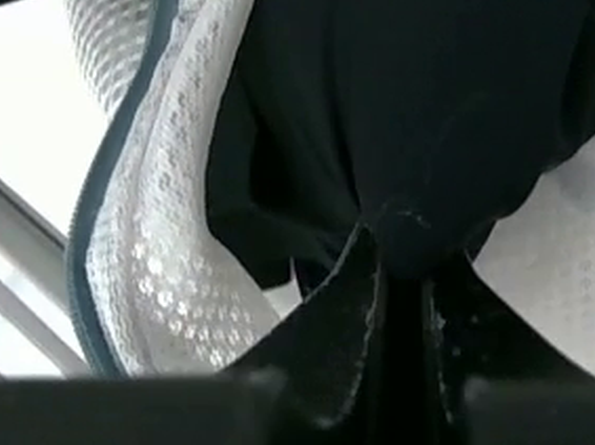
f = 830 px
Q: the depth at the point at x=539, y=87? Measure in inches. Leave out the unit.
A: 5.3
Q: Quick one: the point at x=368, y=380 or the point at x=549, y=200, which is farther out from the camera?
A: point at x=549, y=200
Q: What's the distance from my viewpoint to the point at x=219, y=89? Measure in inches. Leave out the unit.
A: 5.9
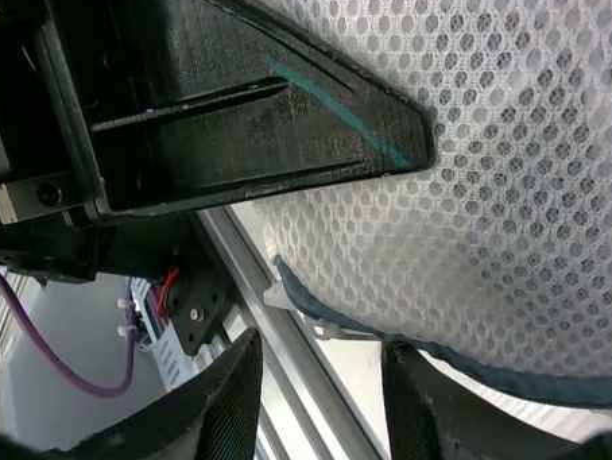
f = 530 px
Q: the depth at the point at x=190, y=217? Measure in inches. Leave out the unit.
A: 17.0
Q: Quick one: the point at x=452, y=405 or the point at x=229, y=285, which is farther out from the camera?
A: point at x=229, y=285
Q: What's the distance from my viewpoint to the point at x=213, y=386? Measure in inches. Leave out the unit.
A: 3.9
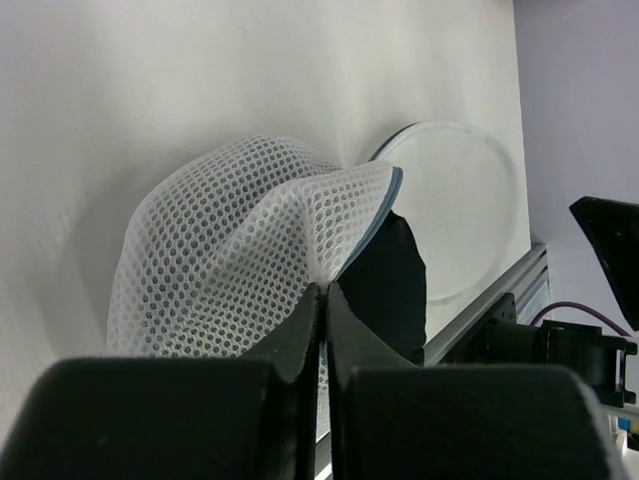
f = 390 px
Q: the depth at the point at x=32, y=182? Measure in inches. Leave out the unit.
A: 6.4
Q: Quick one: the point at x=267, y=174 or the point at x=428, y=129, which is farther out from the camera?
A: point at x=428, y=129
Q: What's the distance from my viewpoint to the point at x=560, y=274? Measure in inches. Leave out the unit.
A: 27.9
